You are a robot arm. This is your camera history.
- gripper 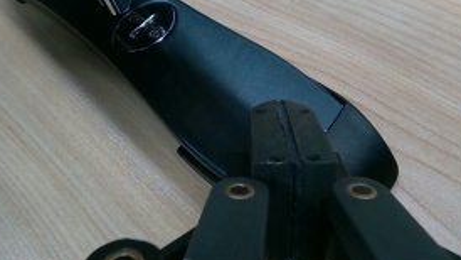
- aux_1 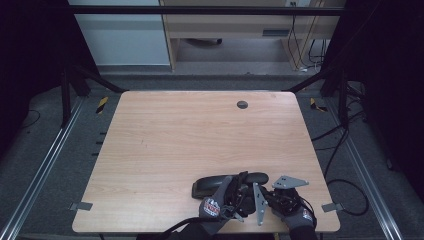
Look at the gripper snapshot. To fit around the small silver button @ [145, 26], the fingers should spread 0.016 m.
